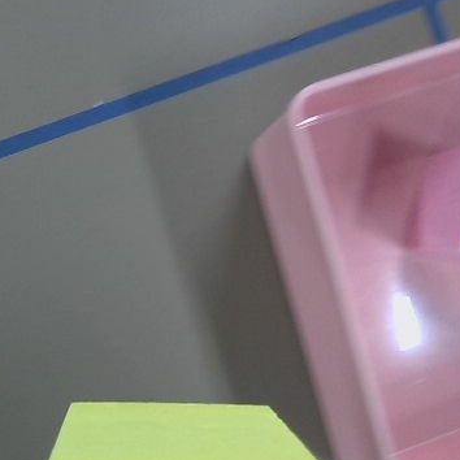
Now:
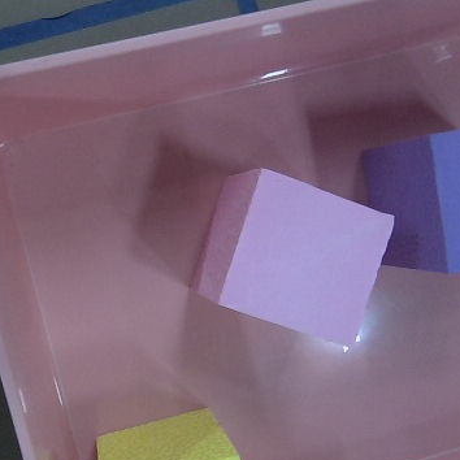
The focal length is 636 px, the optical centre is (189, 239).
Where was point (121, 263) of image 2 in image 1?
[352, 231]
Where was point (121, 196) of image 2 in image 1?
[349, 178]
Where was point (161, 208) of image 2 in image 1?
[380, 186]
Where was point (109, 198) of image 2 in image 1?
[340, 180]
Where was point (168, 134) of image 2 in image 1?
[381, 127]
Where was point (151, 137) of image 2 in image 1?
[368, 130]
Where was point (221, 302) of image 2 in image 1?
out of view
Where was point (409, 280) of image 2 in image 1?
out of view
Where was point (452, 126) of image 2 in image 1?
out of view
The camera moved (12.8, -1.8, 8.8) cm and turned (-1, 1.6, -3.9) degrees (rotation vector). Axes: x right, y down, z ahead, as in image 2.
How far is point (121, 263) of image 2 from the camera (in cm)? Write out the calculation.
In image 1: (352, 231)
Lens distortion: small
Corrected for the turn = (352, 231) rotated by (1, -1.6, 3.9) degrees = (334, 230)
Disparity in x = 334 - 121 = 213 px
Pixels from centre = 334 - 189 = 145 px
Depth = (focal length * move right - pixels from centre * move ahead) / disparity = (636 * 12.8 - 145 * 8.8) / 213 = (8140.8 - 1276) / 213 = 6864.8 / 213 = 32.2 cm
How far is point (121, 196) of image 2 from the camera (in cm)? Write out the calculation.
In image 1: (349, 178)
Lens distortion: small
Corrected for the turn = (349, 178) rotated by (1, -1.6, 3.9) degrees = (335, 178)
Disparity in x = 335 - 121 = 214 px
Pixels from centre = 335 - 189 = 146 px
Depth = (focal length * move right - pixels from centre * move ahead) / disparity = (636 * 12.8 - 146 * 8.8) / 214 = (8140.8 - 1284.8) / 214 = 6856 / 214 = 32.0 cm
